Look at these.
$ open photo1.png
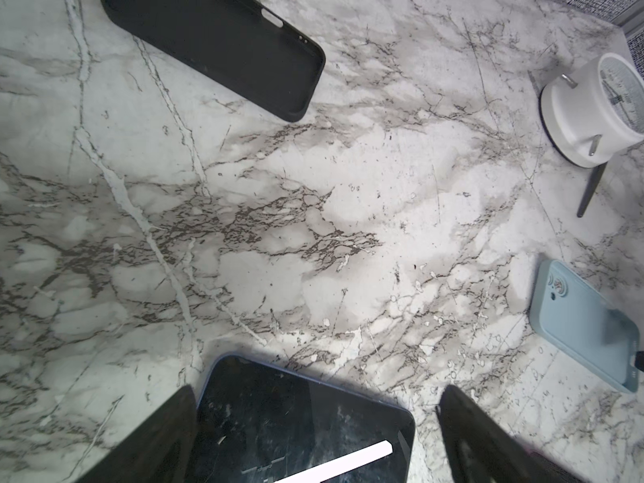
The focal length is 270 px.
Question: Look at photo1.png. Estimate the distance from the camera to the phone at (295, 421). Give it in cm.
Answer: 16.4 centimeters

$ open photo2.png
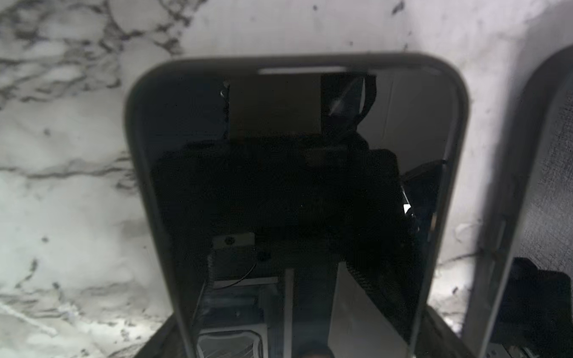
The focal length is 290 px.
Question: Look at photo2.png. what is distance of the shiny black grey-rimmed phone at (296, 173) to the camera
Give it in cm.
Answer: 7.7 centimeters

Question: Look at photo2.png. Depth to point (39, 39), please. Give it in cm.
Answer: 6.6 centimeters

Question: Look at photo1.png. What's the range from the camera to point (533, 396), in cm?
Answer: 24.4 centimeters

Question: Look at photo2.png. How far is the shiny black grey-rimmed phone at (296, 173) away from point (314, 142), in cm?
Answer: 0.9 centimeters

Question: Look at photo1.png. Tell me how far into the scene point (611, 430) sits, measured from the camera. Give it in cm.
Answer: 27.0 centimeters

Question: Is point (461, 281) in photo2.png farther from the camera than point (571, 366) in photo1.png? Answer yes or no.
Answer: no

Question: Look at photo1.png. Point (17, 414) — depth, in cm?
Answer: 12.7 centimeters

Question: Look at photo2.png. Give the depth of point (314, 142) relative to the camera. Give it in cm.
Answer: 7.4 centimeters

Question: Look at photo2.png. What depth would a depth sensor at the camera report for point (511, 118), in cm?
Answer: 7.9 centimeters

